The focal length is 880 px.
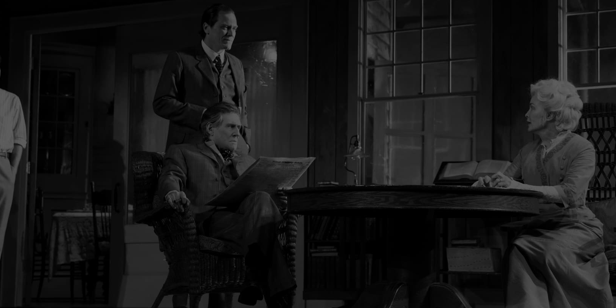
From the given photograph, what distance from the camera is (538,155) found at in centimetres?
405

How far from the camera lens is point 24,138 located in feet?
20.6

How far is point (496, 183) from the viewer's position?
374cm

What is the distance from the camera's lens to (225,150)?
4.20 m

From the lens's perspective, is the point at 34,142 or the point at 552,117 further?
the point at 34,142

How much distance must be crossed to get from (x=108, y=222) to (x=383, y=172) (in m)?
2.81

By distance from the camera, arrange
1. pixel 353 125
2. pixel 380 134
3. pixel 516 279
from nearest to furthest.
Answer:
pixel 516 279, pixel 353 125, pixel 380 134

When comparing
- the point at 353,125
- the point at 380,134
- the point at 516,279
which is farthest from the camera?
the point at 380,134

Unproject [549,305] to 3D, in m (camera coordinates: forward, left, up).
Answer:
(3.69, -1.01, -0.64)

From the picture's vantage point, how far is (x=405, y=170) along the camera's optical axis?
30.4 feet

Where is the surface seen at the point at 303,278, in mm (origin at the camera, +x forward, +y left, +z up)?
(6097, 34, -867)

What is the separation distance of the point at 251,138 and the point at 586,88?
2373mm

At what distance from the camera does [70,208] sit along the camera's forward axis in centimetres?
893

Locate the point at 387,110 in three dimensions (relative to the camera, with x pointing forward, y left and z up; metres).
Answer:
(9.46, -0.85, 0.47)

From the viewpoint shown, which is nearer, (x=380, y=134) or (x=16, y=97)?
(x=16, y=97)

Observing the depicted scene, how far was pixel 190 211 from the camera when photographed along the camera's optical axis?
153 inches

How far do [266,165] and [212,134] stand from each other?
46 centimetres

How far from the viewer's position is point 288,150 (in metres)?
6.22

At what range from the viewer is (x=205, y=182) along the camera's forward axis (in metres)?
4.12

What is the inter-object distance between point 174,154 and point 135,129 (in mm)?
2694

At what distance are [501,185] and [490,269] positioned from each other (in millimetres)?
1581

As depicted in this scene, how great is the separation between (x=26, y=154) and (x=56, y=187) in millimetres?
1947

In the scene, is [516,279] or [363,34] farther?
[363,34]
